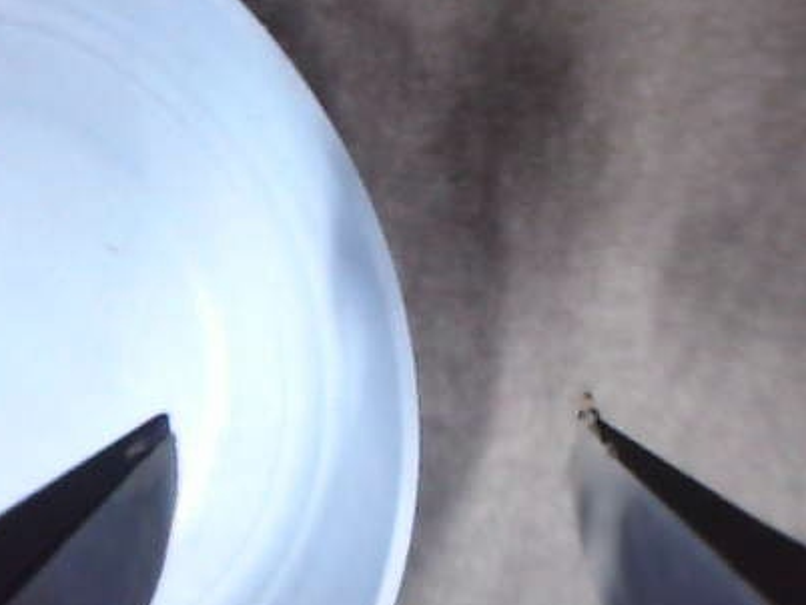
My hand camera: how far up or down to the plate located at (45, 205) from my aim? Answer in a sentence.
In the eye-in-hand camera, the up/down gap between the gripper's aim and the plate located at (45, 205) is 18 mm up.
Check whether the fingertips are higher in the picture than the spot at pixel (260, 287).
No.
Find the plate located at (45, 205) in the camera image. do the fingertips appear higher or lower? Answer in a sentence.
In the camera image, the fingertips appear lower than the plate located at (45, 205).
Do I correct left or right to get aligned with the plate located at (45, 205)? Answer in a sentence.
In this image, the plate located at (45, 205) sits on the gripper's left.
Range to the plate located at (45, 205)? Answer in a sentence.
From where the picture was taken, the plate located at (45, 205) is about 182 mm away.
